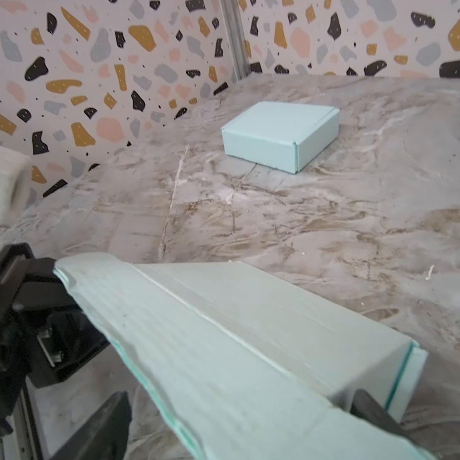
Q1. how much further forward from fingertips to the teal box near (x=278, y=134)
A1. ~35.5 cm

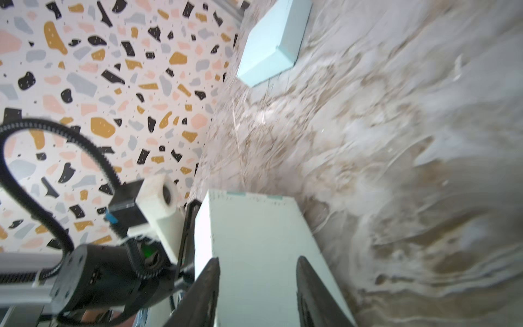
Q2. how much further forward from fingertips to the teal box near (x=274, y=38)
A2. ~28.2 cm

